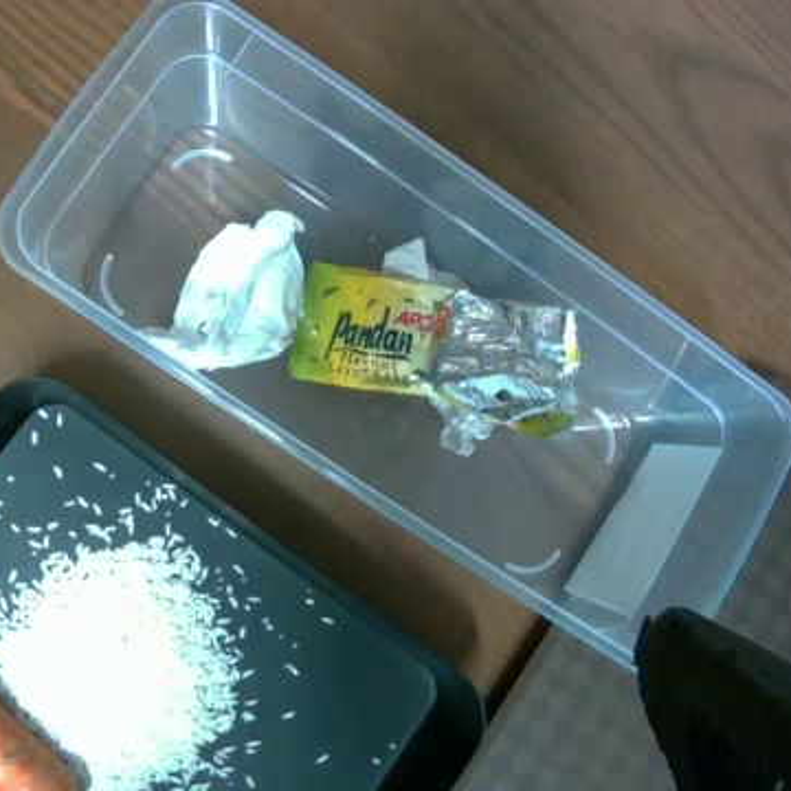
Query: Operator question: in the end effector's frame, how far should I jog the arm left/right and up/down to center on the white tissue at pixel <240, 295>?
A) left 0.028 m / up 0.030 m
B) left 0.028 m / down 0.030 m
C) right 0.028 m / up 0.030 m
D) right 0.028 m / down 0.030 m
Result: B
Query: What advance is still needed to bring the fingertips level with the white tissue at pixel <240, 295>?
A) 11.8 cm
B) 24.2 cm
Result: B
